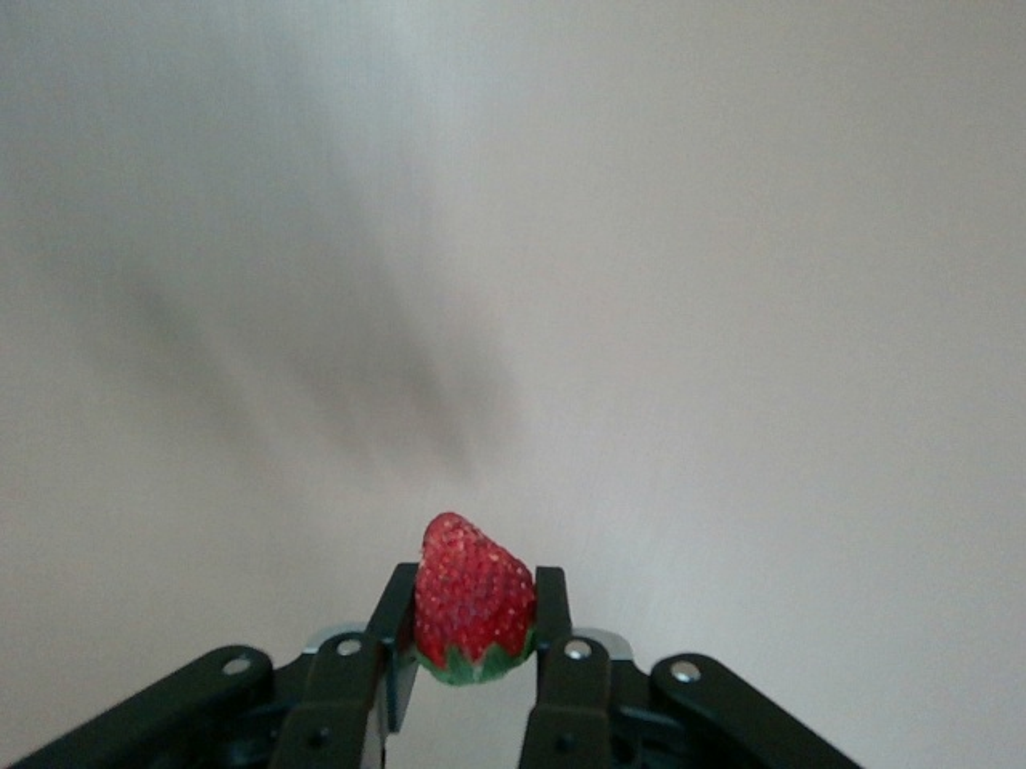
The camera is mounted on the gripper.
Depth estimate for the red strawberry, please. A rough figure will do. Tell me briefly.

13 centimeters.

